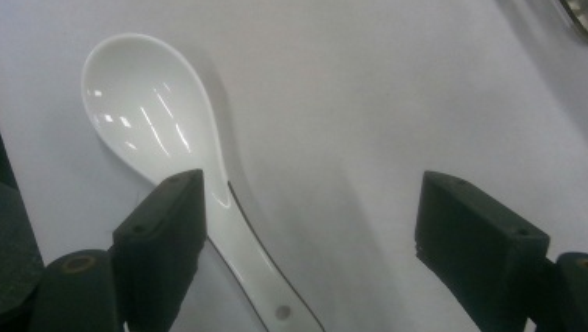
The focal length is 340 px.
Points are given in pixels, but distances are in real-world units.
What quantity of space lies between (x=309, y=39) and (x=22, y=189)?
133mm

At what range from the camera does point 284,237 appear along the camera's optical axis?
0.440 ft

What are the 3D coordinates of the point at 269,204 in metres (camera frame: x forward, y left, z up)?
(0.136, 0.010, -0.016)

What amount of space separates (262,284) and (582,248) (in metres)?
0.129

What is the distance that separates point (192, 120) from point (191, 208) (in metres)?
0.053

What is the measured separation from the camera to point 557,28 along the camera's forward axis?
0.156 meters

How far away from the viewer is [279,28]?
5.85 inches

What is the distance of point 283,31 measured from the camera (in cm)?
14.9

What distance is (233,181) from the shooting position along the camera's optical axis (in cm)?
13.7

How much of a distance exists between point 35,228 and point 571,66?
0.772ft

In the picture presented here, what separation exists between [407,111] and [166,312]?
12.0 cm

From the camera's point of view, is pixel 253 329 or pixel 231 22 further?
pixel 231 22

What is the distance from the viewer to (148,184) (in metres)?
0.134

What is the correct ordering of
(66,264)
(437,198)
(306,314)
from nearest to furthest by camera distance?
(66,264), (437,198), (306,314)

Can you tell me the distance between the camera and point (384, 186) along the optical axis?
0.459 feet

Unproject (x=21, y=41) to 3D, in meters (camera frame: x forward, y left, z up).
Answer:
(0.141, 0.118, 0.054)

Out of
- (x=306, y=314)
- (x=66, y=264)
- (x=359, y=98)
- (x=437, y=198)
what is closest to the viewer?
(x=66, y=264)

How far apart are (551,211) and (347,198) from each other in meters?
0.084

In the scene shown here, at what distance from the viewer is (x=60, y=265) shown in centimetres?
6.2

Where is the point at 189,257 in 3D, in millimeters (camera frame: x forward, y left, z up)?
(83, 26, -23)

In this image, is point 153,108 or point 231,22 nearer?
point 153,108

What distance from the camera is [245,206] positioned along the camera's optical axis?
0.135m

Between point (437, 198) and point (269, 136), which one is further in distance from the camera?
point (269, 136)
